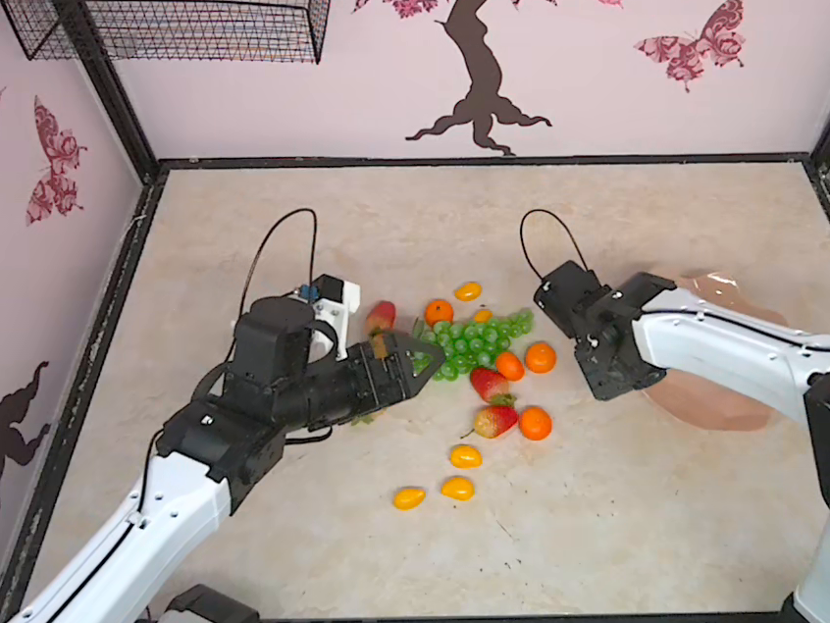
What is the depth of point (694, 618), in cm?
78.4
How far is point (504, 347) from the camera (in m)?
0.98
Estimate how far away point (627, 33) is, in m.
1.10
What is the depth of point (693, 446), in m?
0.91
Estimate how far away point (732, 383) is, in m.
0.58
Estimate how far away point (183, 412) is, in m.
0.59
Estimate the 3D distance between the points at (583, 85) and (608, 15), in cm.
13.8
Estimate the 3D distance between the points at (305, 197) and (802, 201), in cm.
82.9
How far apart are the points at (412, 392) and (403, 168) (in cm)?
61.1
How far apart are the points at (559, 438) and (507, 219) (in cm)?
37.7
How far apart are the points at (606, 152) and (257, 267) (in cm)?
81.4
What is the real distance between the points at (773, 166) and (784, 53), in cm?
19.8
